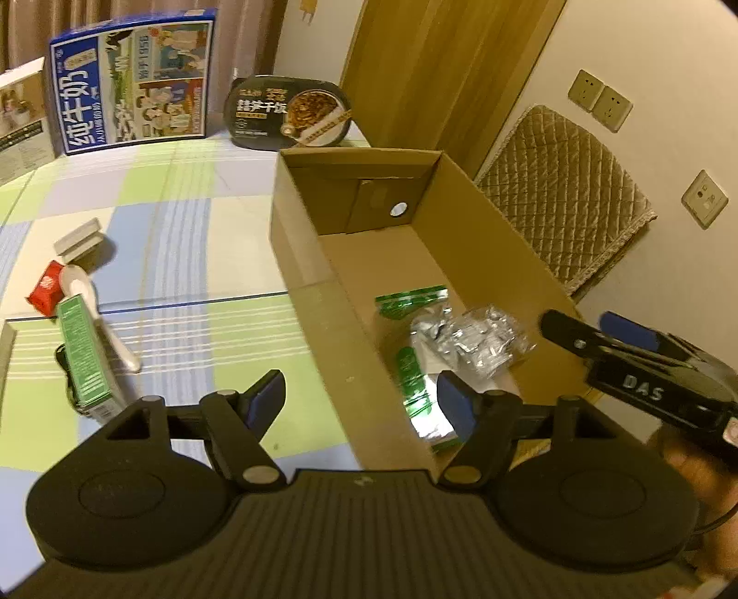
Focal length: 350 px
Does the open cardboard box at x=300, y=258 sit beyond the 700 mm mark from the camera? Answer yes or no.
no
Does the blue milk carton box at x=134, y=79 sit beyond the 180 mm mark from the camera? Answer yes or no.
yes
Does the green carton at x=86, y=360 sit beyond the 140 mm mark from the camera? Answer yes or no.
yes
